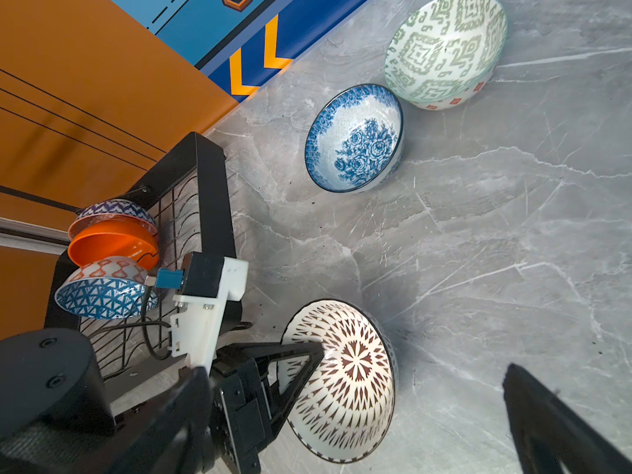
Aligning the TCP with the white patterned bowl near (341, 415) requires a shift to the left.
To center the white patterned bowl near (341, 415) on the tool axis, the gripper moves 1.1 cm to the left and 17.8 cm down.
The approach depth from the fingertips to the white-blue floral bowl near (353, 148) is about 29.7 cm.
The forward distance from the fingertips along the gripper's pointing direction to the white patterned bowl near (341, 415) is 9.6 cm.
